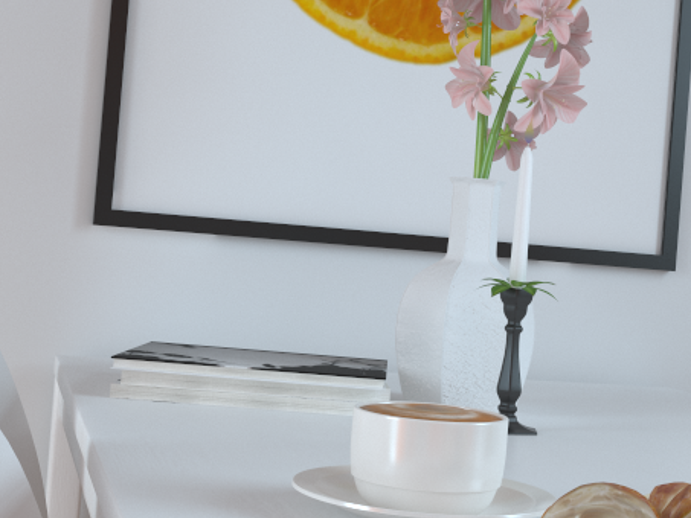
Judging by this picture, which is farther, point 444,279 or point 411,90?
point 411,90

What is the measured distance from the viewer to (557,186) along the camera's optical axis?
1837mm

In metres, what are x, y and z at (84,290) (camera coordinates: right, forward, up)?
(-0.32, 1.70, -0.04)

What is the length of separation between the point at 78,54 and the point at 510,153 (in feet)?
1.93

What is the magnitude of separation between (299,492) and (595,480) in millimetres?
255

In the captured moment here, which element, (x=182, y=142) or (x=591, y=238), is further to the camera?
(x=591, y=238)

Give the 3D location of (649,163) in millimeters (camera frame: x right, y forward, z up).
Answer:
(424, 1870, 133)

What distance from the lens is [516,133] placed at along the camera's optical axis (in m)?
1.42

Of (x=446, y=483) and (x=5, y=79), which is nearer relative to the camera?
(x=446, y=483)

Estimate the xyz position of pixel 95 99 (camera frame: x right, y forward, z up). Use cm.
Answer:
(-31, 169, 20)

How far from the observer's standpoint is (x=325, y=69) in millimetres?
1754

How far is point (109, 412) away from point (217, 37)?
2.23ft

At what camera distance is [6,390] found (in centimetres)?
148

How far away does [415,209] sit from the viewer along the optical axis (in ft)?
5.87

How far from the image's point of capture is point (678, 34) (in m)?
1.88

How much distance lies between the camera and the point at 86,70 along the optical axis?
169 centimetres

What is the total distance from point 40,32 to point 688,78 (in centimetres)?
88

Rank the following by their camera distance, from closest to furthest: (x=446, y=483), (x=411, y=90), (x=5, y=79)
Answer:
1. (x=446, y=483)
2. (x=5, y=79)
3. (x=411, y=90)

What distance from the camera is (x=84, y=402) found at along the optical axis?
48.5 inches

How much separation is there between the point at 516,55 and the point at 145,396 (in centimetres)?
79

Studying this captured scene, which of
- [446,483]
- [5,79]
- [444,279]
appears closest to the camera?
[446,483]

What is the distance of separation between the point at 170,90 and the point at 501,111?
0.50 meters

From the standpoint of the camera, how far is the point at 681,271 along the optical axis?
1.90 meters
